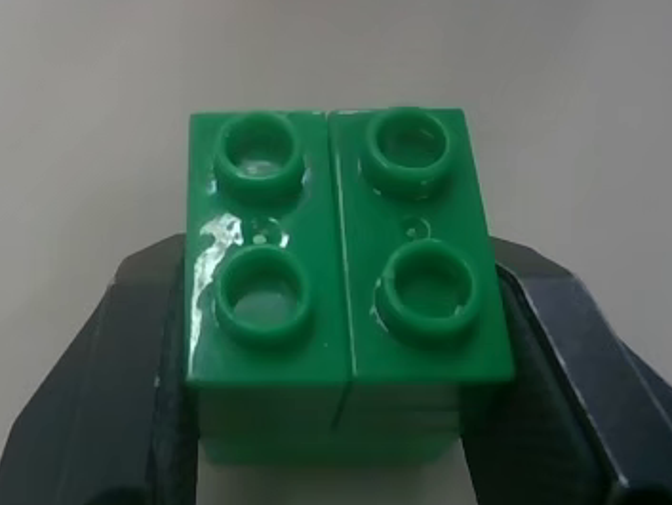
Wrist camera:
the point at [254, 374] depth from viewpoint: 7 cm
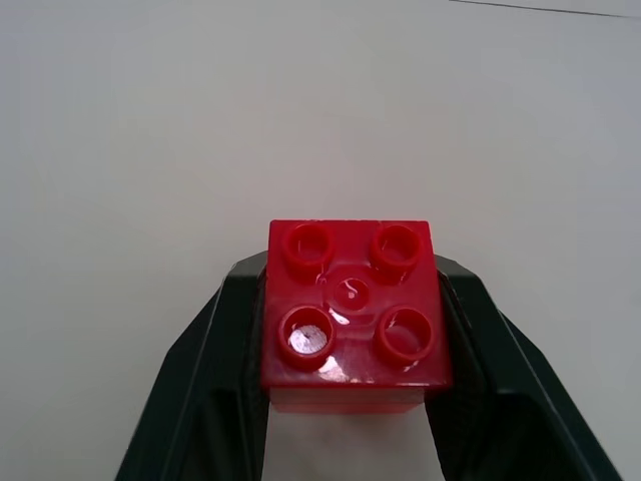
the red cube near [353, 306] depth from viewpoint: 7 cm
